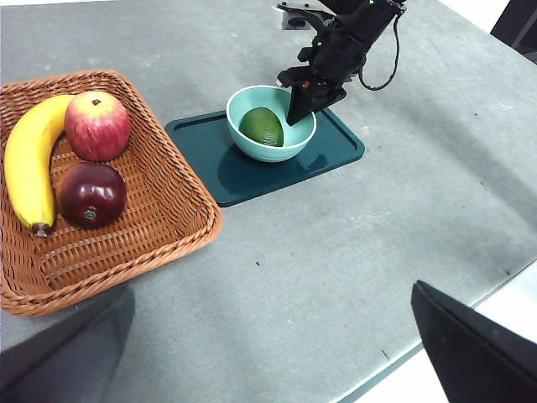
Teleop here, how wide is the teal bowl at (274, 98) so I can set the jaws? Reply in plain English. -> About 11.8 cm, judging by the image.
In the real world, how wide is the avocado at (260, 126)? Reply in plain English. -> Roughly 5.8 cm.
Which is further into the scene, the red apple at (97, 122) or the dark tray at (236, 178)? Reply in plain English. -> The dark tray, I'd say.
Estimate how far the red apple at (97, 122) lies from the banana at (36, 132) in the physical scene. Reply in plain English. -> approx 6.8 cm
